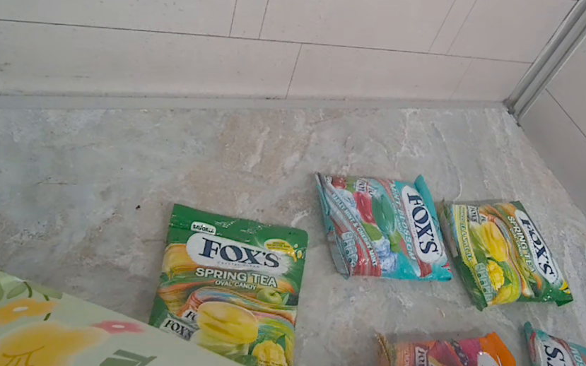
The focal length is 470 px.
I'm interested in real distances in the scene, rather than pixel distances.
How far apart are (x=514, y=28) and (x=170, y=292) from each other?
63.5 centimetres

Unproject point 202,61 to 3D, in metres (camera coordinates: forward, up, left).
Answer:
(0.602, 0.143, 0.109)

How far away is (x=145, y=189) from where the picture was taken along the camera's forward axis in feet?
1.673

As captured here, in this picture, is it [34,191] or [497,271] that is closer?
[34,191]

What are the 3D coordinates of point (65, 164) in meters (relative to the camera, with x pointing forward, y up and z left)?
(0.502, 0.019, 0.219)

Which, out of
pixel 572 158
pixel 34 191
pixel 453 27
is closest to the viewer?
pixel 34 191

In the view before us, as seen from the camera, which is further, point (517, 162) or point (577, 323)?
point (517, 162)

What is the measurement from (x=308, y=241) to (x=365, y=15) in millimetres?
303

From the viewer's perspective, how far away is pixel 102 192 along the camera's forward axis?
0.494 m

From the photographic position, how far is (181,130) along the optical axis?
56.8cm

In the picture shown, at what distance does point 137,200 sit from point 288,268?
0.539 ft

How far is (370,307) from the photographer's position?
1.624ft

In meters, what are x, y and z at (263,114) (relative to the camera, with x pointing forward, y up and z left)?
(0.621, 0.084, 0.035)

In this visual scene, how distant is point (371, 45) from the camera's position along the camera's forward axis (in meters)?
0.660

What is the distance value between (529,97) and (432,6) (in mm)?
319

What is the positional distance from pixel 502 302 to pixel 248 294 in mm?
290

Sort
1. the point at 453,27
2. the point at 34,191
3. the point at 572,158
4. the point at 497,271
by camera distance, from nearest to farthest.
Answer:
1. the point at 34,191
2. the point at 497,271
3. the point at 453,27
4. the point at 572,158

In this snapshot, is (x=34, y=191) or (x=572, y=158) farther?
(x=572, y=158)

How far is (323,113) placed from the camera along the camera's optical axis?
25.88 inches

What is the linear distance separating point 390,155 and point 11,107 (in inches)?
17.25

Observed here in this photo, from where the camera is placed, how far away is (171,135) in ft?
1.839

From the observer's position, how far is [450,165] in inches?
26.10

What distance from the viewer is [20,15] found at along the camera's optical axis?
0.500 m
